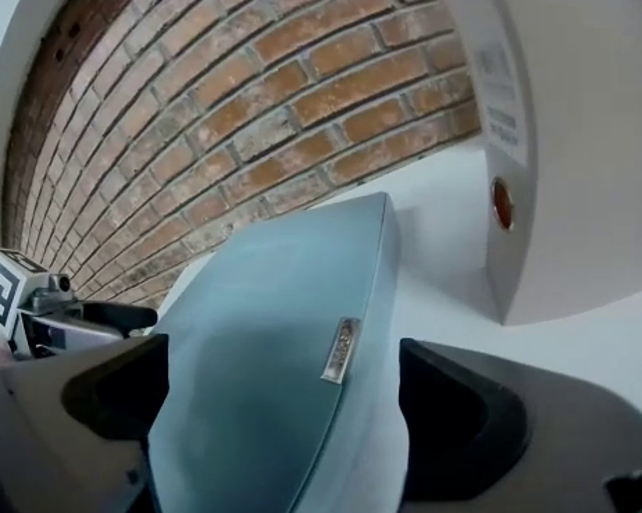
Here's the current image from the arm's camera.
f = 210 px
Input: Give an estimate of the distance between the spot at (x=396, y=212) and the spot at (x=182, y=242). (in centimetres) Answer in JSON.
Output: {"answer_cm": 46.3}
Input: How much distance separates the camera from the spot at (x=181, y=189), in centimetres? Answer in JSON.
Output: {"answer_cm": 35.5}
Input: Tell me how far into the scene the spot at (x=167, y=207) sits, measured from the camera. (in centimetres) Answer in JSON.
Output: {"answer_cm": 37.7}
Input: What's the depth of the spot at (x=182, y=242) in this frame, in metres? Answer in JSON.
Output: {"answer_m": 0.436}
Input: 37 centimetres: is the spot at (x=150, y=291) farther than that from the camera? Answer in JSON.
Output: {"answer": true}
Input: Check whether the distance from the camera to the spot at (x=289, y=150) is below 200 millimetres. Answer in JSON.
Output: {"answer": false}
